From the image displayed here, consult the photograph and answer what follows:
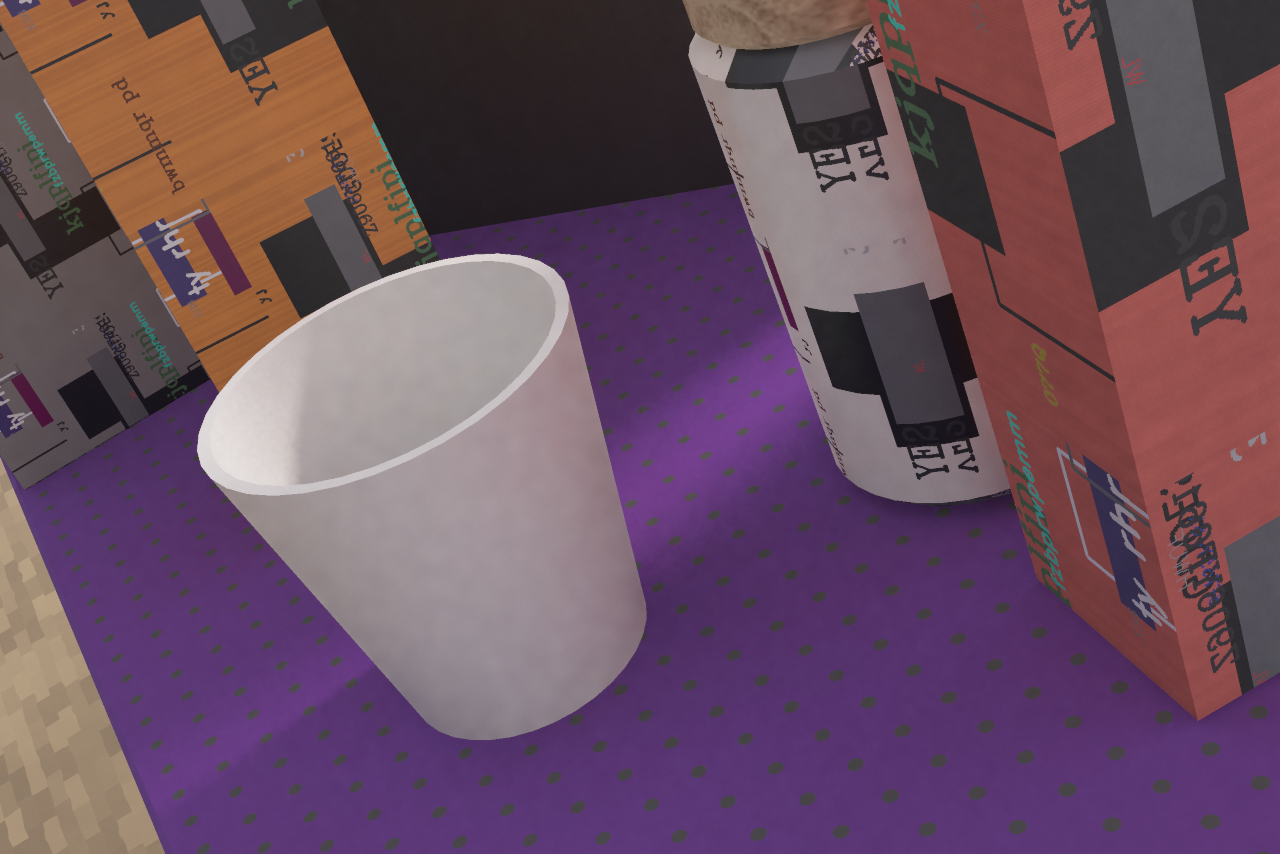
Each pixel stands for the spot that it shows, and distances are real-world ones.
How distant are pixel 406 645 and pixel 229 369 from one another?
0.121 m

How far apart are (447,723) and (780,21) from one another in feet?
0.567

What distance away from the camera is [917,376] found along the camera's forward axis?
36.7 centimetres

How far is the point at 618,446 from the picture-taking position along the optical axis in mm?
466

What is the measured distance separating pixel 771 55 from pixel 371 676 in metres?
0.185

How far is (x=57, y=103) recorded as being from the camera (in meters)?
0.406

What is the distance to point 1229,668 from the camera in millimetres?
314

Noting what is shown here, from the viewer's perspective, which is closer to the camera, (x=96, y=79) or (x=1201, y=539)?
(x=1201, y=539)

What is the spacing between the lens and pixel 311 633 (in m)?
0.445

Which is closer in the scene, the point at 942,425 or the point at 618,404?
the point at 942,425

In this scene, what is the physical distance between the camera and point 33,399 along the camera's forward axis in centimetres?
56.6

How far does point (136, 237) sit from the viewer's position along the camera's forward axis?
0.425m

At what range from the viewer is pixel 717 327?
0.500 metres

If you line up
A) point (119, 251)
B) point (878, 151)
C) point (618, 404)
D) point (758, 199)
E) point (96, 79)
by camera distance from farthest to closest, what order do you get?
point (119, 251) → point (618, 404) → point (96, 79) → point (758, 199) → point (878, 151)

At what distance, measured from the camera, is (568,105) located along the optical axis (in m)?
0.575

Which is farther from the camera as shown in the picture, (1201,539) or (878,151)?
(878,151)

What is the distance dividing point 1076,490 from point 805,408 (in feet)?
0.457

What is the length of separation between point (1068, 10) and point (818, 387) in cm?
15.7

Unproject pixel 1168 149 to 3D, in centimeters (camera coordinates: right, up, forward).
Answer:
(8.1, 4.3, 26.0)

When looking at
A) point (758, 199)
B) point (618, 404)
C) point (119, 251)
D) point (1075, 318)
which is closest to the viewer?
point (1075, 318)

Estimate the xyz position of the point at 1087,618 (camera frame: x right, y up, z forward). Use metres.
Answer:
(0.092, -0.039, 0.346)

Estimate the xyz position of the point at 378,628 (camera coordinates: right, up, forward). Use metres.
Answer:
(-0.056, -0.043, 0.362)

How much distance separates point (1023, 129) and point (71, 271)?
15.24 inches
